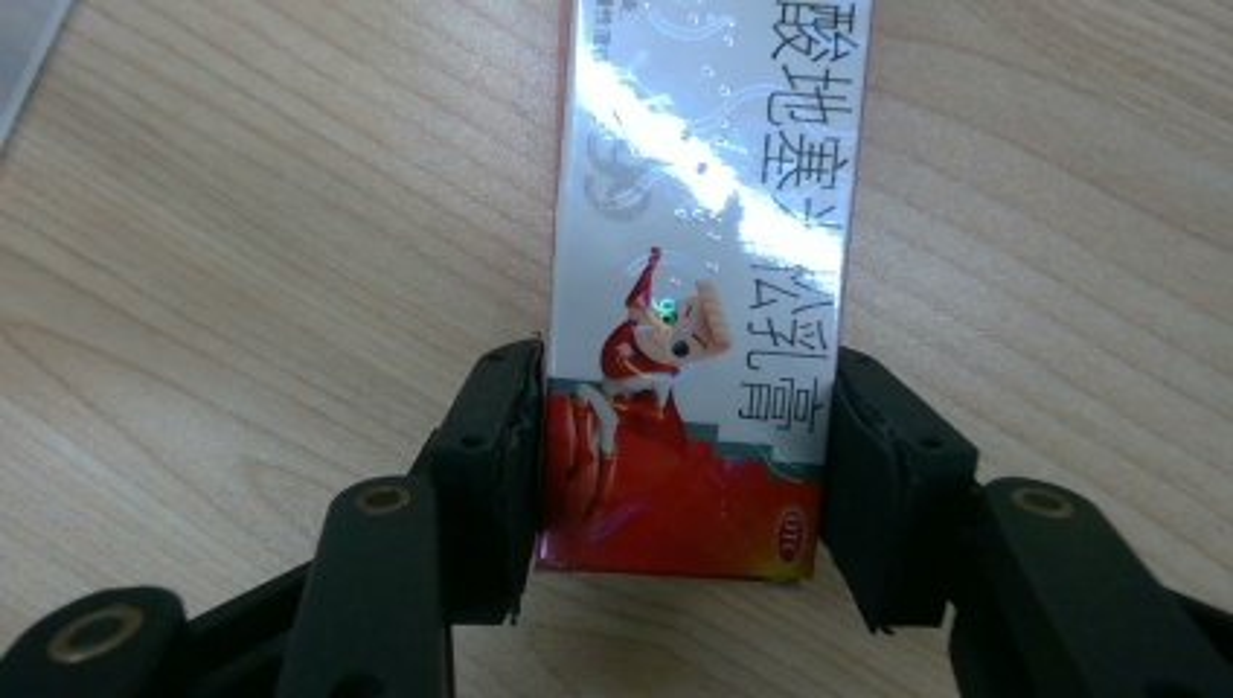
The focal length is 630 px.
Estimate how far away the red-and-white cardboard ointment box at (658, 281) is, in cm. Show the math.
Actual size ≈ 3.7 cm
Opposite edges: (553, 275), (837, 292)
Size in the image = √((837 − 553)² + (292 − 275)²) = 285 px
Depth = focal length × actual size ÷ size in the image = 630 × 3.7 ÷ 285 = 8.2 cm
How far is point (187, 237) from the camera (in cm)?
11.1
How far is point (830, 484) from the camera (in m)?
0.09
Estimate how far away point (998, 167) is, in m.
0.11
